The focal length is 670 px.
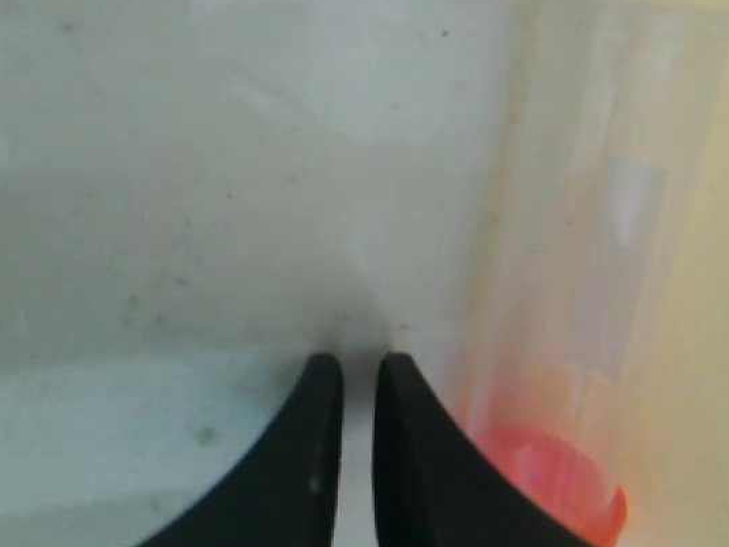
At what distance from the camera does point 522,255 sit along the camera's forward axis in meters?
0.118

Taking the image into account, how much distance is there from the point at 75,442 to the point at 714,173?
0.114 meters

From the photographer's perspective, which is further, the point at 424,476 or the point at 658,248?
the point at 658,248

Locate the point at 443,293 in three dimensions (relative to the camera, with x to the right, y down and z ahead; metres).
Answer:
(0.014, 0.004, 0.119)

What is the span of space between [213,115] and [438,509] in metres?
0.060

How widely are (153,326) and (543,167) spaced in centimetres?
6.8

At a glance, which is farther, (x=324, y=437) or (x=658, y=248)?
(x=658, y=248)

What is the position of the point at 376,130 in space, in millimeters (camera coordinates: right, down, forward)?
(2, -22, 102)

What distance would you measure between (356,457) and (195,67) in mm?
78

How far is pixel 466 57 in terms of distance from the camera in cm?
10.0

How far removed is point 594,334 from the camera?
4.96 inches

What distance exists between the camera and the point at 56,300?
0.331 ft

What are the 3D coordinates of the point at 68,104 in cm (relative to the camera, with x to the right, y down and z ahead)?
(-4.0, -2.3, 8.9)

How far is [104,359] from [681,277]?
0.098 m

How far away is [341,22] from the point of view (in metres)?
0.094

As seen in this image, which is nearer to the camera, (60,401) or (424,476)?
(424,476)

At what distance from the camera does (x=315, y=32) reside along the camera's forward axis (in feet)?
0.306

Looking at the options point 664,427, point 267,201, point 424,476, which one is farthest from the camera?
point 664,427

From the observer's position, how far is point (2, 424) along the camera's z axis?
0.108 metres

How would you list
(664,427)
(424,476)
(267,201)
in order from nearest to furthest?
(424,476) → (267,201) → (664,427)

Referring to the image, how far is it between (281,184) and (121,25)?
1.22 inches

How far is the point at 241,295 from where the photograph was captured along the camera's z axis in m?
0.109

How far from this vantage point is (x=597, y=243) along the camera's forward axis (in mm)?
119
